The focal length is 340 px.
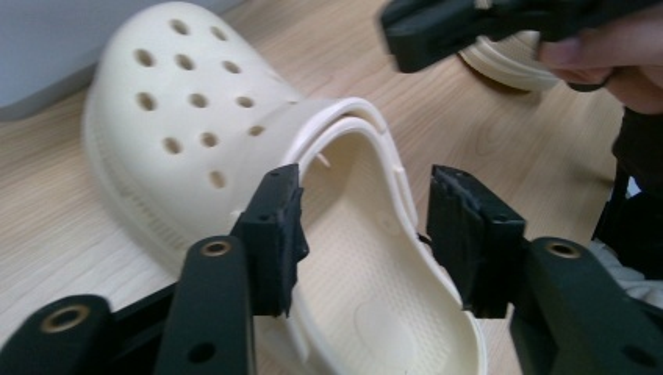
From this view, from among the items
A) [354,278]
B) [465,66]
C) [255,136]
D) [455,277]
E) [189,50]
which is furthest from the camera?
[465,66]

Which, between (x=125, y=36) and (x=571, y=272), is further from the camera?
(x=125, y=36)

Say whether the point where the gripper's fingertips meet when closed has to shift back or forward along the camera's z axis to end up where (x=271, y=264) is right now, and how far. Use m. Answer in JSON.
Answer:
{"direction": "back", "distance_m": 0.037}

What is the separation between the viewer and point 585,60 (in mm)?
138

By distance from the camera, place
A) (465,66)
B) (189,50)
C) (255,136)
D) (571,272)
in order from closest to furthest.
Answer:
1. (571,272)
2. (255,136)
3. (189,50)
4. (465,66)

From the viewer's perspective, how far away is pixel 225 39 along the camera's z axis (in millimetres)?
171

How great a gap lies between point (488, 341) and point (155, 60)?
0.260 m

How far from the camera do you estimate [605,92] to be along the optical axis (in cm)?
39.8

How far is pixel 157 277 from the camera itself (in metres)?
0.180

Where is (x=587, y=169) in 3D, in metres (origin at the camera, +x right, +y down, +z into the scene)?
(0.254, -0.018, 0.334)

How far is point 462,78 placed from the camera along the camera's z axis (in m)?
0.321

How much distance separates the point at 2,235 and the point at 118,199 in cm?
6.2

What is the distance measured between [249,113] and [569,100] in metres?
0.373

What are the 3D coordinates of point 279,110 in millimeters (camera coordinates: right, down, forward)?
(-23, -34, 150)

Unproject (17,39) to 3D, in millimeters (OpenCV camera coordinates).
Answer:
(-179, -85, 193)

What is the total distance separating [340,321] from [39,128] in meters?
0.198

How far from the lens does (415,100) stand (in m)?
0.291

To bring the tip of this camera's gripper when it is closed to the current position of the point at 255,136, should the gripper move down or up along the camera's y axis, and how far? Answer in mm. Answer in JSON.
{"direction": "up", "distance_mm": 23}

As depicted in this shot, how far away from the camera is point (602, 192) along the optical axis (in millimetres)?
329

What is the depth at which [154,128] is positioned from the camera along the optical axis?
146 mm

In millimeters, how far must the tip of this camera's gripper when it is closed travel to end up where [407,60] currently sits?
80

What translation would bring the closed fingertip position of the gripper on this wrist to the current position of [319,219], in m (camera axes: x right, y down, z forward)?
(-0.017, 0.017, 0.089)

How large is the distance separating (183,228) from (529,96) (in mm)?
353

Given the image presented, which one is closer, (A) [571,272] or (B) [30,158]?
(A) [571,272]

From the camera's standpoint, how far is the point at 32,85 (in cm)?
18.5

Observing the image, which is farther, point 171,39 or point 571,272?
point 171,39

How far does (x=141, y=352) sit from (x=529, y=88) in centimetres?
36.3
